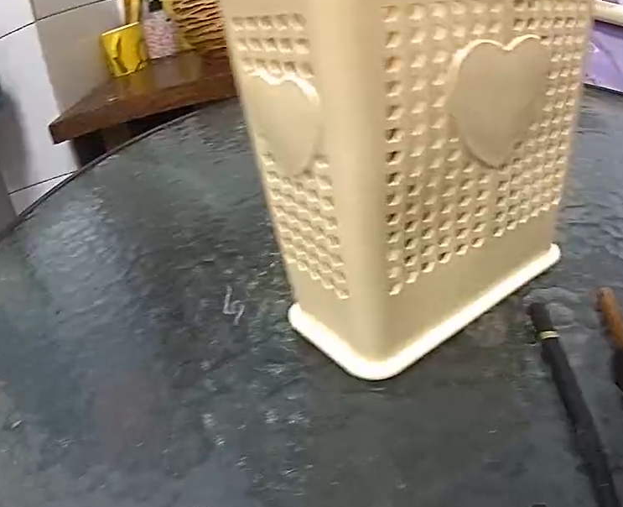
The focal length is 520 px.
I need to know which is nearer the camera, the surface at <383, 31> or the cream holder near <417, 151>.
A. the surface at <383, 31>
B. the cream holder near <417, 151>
A.
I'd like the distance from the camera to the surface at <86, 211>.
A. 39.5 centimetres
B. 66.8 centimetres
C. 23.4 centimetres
A.
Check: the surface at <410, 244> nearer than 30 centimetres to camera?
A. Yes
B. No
A.
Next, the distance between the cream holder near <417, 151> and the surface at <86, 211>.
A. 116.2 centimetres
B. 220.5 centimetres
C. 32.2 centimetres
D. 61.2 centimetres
C.
